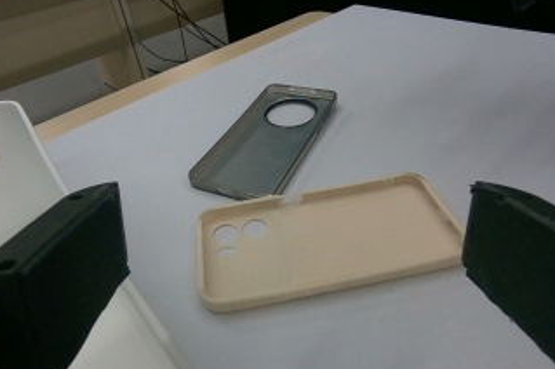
Query: depth of the beige case at 331,242
Result: about 0.253m
Query: What length does the beige case at 331,242 have?
Result: about 0.173m
Query: How much distance separates the camera from the grey case at 267,145?
Result: about 0.350m
Query: how far apart the beige case at 331,242 and the grey case at 267,145
Result: about 0.127m
